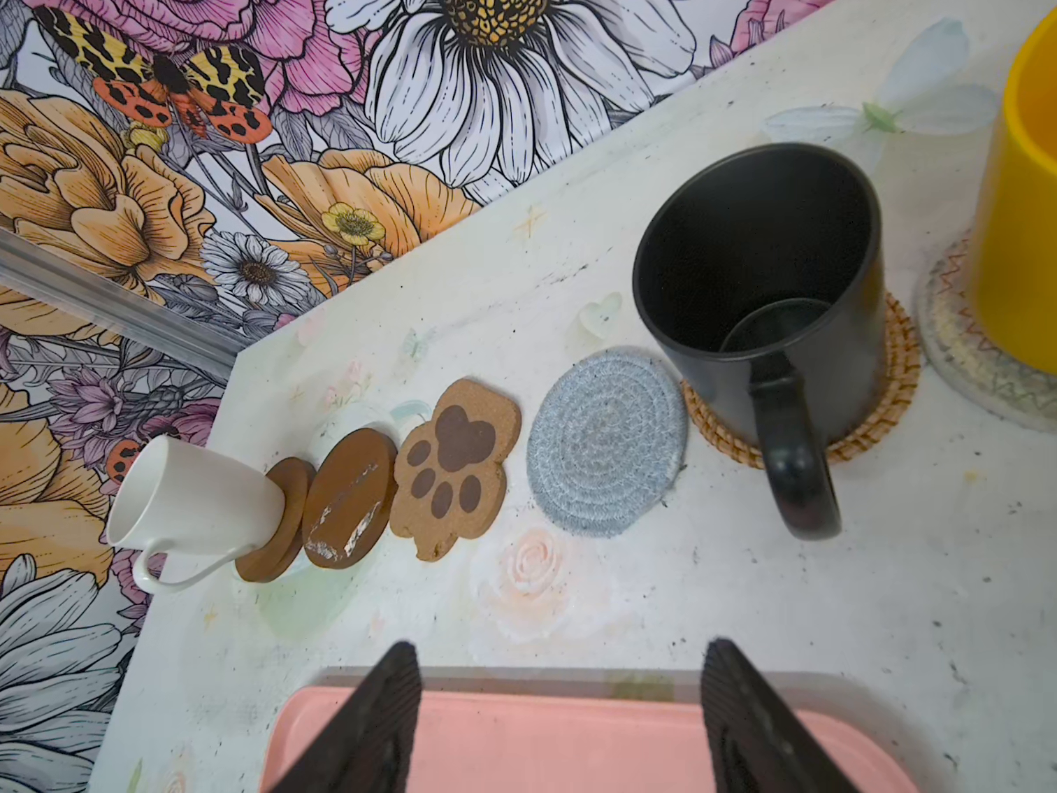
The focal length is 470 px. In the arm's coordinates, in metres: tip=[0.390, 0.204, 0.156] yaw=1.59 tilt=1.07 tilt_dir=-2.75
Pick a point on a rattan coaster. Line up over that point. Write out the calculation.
Rattan coaster: at (902, 340)
Spot straight below the gripper: (742, 664)
Error right in the image ≈ 0.095 m
Error up in the image ≈ 0.119 m
Image right, in the arm's axes = (cos(yaw), sin(yaw)) = (cos(1.59), sin(1.59)) = (-0.019, 1.000)
Image up, in the arm's axes = (-sin(yaw), cos(yaw)) = (-1.000, -0.019)
Move = error right × image right + error up × image up = 0.095 × (-0.019, 1.000) + 0.119 × (-1.000, -0.019) = (-0.121, 0.093) m
Target = tip + move = (0.390, 0.204) + (-0.121, 0.093) = (0.269, 0.297) m
Length of the move = √((-0.121)² + 0.093²) = 0.153 m
Lined up already (within 0.02 m)? 0.153 ≥ 0.02, so no
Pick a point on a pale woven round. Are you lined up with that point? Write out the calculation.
Pale woven round: at (607, 430)
Spot straight below the gripper: (742, 664)
Error right in the image ≈ -0.054 m
Error up in the image ≈ 0.114 m
Image right, in the arm's axes = (cos(yaw), sin(yaw)) = (cos(1.59), sin(1.59)) = (-0.019, 1.000)
Image up, in the arm's axes = (-sin(yaw), cos(yaw)) = (-1.000, -0.019)
Move = error right × image right + error up × image up = -0.054 × (-0.019, 1.000) + 0.114 × (-1.000, -0.019) = (-0.113, -0.056) m
Target = tip + move = (0.390, 0.204) + (-0.113, -0.056) = (0.277, 0.148) m
Length of the move = √((-0.113)² + (-0.056)²) = 0.126 m
Lined up (within 0.02 m)? 0.126 ≥ 0.02, so no
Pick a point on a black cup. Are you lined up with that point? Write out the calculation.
Black cup: at (757, 263)
Spot straight below the gripper: (742, 664)
Error right in the image ≈ 0.049 m
Error up in the image ≈ 0.149 m
Image right, in the arm's axes = (cos(yaw), sin(yaw)) = (cos(1.59), sin(1.59)) = (-0.019, 1.000)
Image up, in the arm's axes = (-sin(yaw), cos(yaw)) = (-1.000, -0.019)
Move = error right × image right + error up × image up = 0.049 × (-0.019, 1.000) + 0.149 × (-1.000, -0.019) = (-0.150, 0.046) m
Target = tip + move = (0.390, 0.204) + (-0.150, 0.046) = (0.240, 0.250) m
Length of the move = √((-0.150)² + 0.046²) = 0.157 m
Lined up (within 0.02 m)? 0.157 ≥ 0.02, so no
